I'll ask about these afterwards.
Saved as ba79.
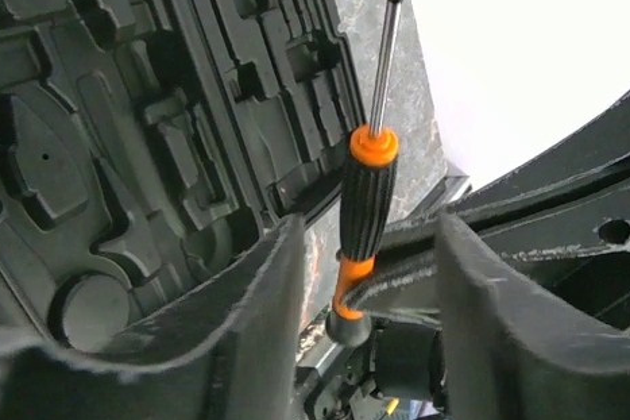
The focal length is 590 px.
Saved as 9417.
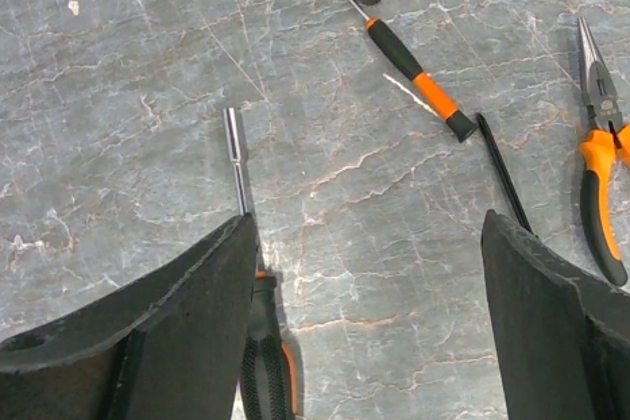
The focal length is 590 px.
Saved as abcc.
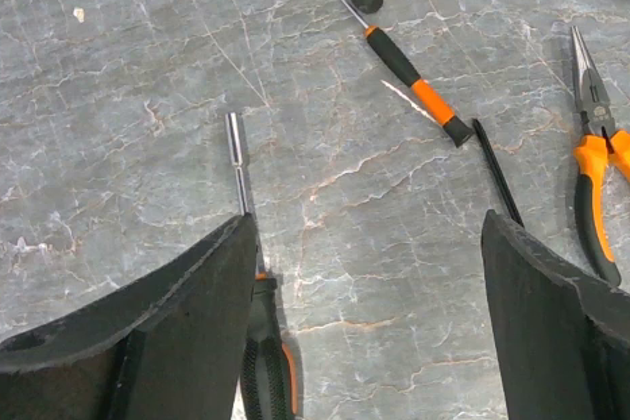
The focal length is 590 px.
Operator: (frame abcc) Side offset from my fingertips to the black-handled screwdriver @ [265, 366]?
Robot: Something like 6.0 cm left.
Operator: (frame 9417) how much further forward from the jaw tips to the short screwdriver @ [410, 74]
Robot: Something like 18.6 cm.
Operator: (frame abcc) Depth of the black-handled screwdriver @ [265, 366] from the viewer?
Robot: It's 32.0 cm away.
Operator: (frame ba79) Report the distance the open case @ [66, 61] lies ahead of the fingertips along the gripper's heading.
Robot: 13.1 cm ahead.
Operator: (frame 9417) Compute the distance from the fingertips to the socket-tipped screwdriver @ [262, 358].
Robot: Close to 20.0 cm.
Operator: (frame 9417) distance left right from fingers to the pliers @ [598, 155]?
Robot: Should be 13.4 cm right.
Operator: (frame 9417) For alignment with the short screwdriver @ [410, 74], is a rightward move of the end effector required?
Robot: yep
